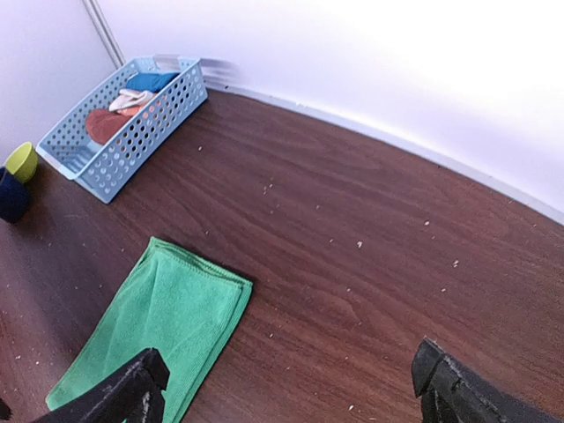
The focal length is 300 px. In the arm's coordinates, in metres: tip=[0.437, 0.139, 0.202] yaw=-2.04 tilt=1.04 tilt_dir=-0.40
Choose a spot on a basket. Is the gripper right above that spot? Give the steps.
Basket: at (150, 115)
Where the gripper would land: (315, 386)
Gap right in the picture ≈ -0.225 m
Gap up in the picture ≈ 0.351 m
Picture right, in the arm's axes = (cos(yaw), sin(yaw)) = (cos(-2.04), sin(-2.04)) = (-0.452, -0.892)
Picture up, in the arm's axes = (-sin(yaw), cos(yaw)) = (0.892, -0.452)
Move = gap right * picture right + gap up * picture up = -0.225 * (-0.452, -0.892) + 0.351 * (0.892, -0.452) = (0.415, 0.042) m
New position = tip + move = (0.437, 0.139) + (0.415, 0.042) = (0.852, 0.181) m
Length of the move = sqrt(0.415^2 + 0.042^2) = 0.417 m
Lined up (within 0.02 m)? 0.417 >= 0.02, so no
